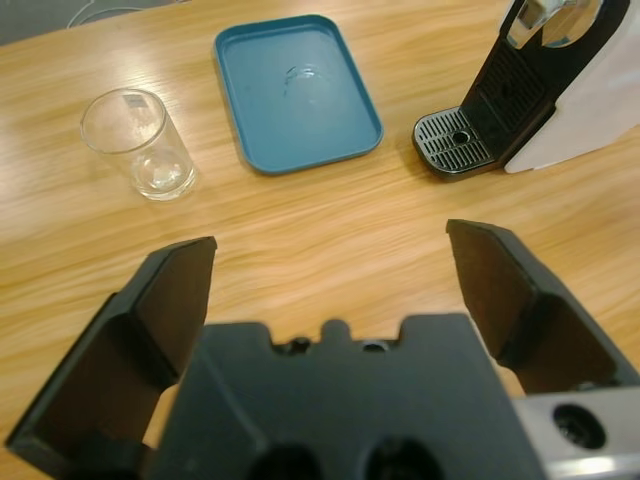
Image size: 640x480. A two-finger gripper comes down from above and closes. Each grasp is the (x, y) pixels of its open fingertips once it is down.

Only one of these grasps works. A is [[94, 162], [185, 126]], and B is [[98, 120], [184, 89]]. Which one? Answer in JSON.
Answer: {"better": "A", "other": "slips"}

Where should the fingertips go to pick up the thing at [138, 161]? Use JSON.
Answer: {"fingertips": [[95, 166], [181, 117]]}

